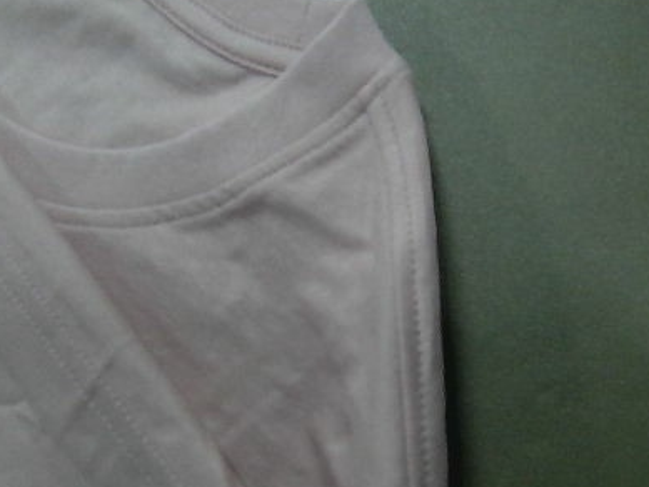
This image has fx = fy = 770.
Point (568,80) lies at roughly 0.181 m from the camera.
The 3D distance between point (573,15) and point (92,282) comes to 0.133 m.
The real-world distance between point (641,170) and point (429,479) is approximately 0.083 m.
Measured in 3D, the distance from point (631,64) to point (39,352) is 0.159 m.
The camera is separated from point (92,282) by 0.196 m.
Point (573,15) lies at roughly 0.184 m from the camera.
The depth of point (631,64) is 0.179 m.
